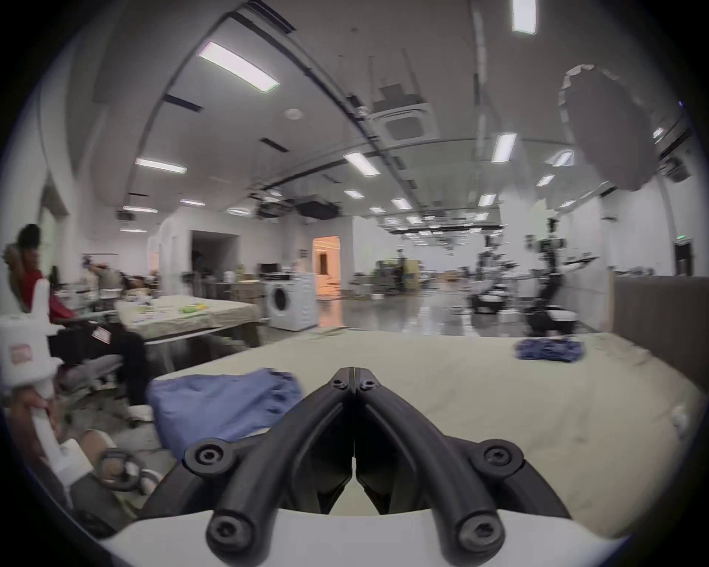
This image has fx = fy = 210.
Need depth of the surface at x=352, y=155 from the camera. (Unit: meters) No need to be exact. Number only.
4.09
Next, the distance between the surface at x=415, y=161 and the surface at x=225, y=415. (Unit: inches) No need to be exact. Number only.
336
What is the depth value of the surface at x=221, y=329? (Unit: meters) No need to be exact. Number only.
1.42
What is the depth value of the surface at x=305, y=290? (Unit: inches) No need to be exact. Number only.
123
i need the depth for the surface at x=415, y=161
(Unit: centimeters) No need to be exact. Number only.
684
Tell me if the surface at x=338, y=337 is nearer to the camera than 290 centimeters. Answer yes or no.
yes
